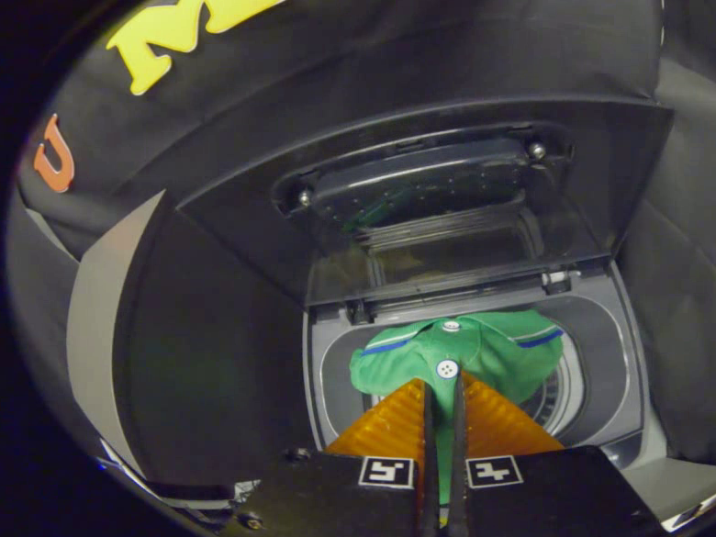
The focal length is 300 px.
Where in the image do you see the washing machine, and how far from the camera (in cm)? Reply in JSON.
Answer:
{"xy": [614, 359], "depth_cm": 21.3}

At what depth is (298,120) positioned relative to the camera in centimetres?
52.2

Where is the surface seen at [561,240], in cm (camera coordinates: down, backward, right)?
(-3.0, -22.9, 18.8)

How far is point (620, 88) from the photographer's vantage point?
0.273m

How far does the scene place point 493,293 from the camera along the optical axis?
0.991 feet

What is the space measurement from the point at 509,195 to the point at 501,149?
47mm

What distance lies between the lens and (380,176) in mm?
187

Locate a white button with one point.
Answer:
(446,369)

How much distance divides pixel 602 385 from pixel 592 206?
236mm

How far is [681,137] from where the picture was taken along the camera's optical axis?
21.9 centimetres

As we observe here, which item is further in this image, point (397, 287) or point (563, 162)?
point (397, 287)

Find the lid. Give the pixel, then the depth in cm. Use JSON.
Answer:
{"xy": [440, 193], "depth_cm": 19.5}

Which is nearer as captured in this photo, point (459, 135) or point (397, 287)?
point (459, 135)

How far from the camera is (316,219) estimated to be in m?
0.227

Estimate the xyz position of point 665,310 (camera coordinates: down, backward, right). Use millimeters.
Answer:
(135, -419, 738)

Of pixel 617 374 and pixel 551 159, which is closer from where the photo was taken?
pixel 551 159

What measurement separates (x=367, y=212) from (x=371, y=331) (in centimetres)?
18.5

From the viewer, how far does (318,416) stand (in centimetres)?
32.5

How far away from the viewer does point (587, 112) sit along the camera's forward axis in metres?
0.118

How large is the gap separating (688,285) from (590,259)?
0.456 metres
